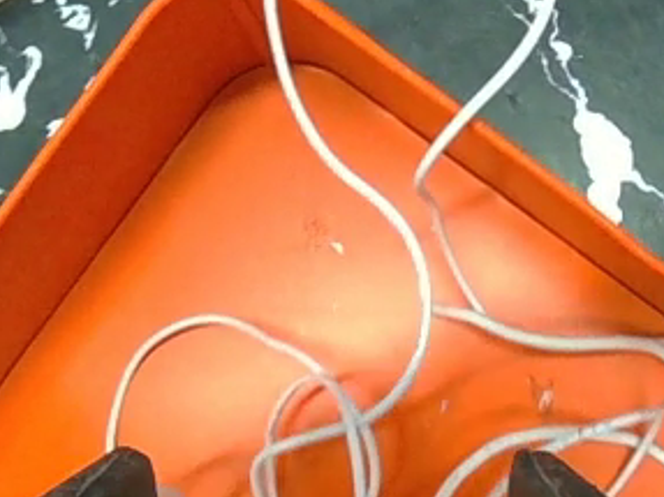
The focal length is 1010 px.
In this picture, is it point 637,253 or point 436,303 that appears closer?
point 637,253

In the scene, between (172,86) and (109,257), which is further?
(109,257)

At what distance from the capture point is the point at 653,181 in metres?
0.219

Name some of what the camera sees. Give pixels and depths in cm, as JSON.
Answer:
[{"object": "orange tray", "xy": [204, 230], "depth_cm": 22.7}]

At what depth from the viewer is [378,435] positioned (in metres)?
0.217

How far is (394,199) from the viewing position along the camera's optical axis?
0.731 feet

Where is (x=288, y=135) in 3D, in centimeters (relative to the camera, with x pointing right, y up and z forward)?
(-0.9, 2.5, 22.7)

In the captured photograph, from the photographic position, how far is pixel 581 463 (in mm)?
211

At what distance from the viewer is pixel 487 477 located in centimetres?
21.2

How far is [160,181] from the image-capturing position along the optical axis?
9.02 inches

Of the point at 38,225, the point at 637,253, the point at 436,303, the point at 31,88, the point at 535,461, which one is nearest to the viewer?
the point at 535,461

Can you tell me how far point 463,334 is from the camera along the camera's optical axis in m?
0.217

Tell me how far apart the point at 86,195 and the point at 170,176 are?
3.1 centimetres

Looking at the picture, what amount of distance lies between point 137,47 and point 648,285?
102 mm

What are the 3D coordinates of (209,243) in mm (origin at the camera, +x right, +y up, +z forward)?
(-27, 1, 226)

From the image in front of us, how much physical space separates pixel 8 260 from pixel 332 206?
0.071m

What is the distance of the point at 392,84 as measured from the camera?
0.183 meters

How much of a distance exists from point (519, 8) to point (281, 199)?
0.068 metres
